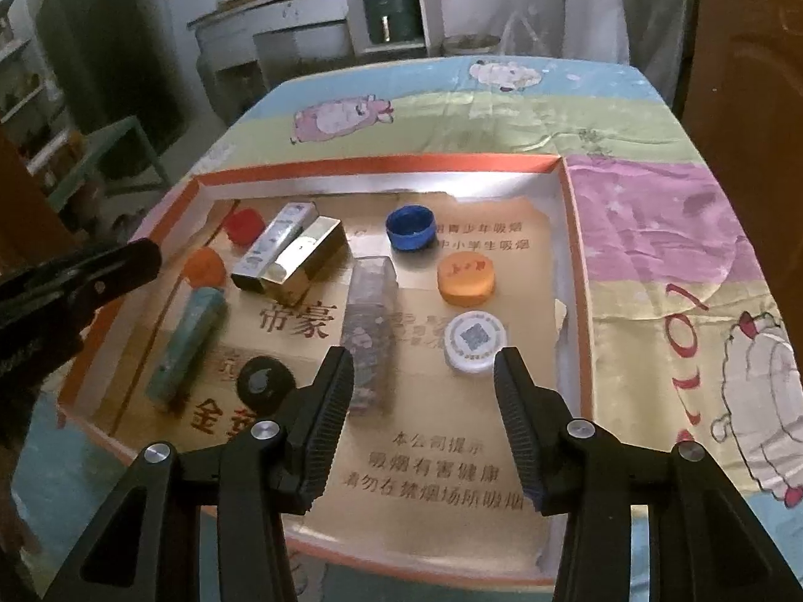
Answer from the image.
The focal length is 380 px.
What would you say the width of the white cap seen at column 476, row 335 is in centimetres? Answer in JSON.
Answer:
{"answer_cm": 2.8}
Verify: width of the blue cap seen at column 411, row 226 > 1.5 cm? Answer in JSON.
Answer:
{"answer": true}
